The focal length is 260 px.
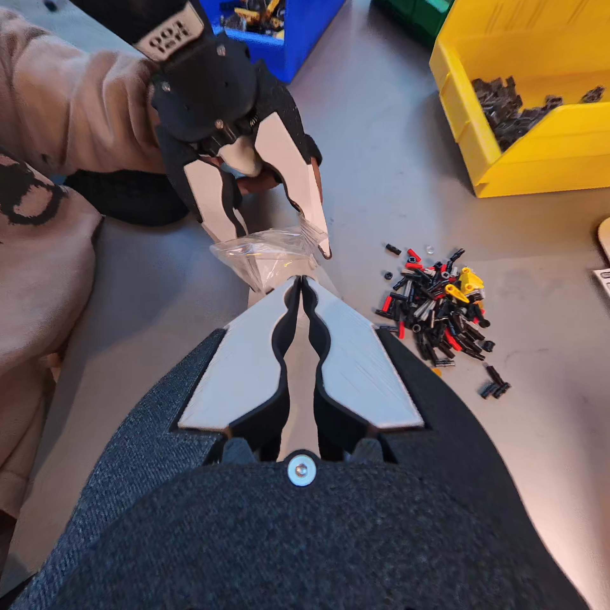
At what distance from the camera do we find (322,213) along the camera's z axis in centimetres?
18.2

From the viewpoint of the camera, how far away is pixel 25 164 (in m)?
0.234

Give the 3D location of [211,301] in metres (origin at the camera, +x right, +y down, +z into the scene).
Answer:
(-0.093, -0.003, 0.255)

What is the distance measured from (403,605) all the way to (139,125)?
13.08 inches

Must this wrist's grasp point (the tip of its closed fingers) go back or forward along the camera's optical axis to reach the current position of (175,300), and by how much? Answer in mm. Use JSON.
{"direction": "forward", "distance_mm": 105}

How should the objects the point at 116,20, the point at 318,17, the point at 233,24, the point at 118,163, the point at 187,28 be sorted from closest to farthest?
the point at 116,20 < the point at 187,28 < the point at 118,163 < the point at 318,17 < the point at 233,24

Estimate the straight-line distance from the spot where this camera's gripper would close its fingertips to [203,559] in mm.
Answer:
126

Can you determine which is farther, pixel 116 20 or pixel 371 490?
pixel 116 20

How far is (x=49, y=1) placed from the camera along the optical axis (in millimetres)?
1793

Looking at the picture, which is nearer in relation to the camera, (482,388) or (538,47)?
(482,388)

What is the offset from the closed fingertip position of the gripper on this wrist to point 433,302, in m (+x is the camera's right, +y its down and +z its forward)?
(0.116, 0.012, 0.077)

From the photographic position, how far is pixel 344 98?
0.348 m

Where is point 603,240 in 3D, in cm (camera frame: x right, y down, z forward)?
(29.0, -6.2, 24.9)

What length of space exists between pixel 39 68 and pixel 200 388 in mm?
374

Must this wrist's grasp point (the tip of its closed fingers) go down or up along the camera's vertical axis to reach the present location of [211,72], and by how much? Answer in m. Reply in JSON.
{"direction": "up", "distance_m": 0.138}

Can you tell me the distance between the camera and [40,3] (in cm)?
184.9

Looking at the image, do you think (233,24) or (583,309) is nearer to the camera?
(583,309)

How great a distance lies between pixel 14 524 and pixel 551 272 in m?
0.517

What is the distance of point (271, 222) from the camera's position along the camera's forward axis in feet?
0.931

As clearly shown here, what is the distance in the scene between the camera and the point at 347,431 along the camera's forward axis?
0.228ft

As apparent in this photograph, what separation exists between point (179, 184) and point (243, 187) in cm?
6.3

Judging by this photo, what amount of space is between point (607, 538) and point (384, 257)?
0.260m

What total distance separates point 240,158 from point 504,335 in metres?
0.269

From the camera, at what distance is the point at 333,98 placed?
349 millimetres

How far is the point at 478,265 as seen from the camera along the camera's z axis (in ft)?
0.829

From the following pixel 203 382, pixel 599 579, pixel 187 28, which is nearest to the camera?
pixel 203 382

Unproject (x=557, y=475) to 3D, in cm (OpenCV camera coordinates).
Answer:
(18.8, 12.7, 19.1)
